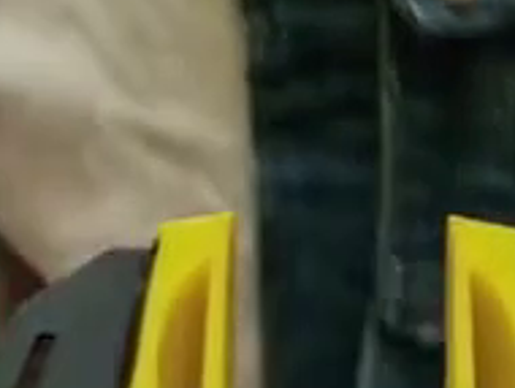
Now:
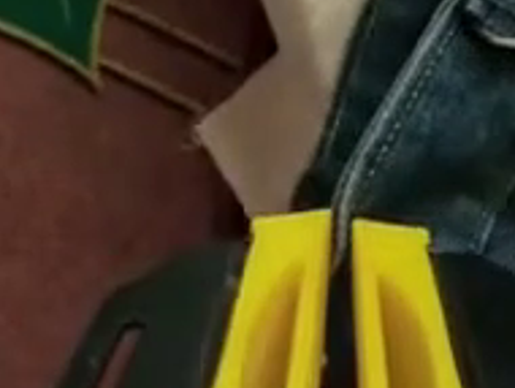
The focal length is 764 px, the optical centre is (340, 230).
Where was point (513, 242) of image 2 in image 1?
out of view
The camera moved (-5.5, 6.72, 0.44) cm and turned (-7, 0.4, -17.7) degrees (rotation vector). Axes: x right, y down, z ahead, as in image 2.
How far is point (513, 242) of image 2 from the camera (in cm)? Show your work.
Same point in image 1: out of view, so can't triangulate
Depth by eye ≈ 24.0 cm
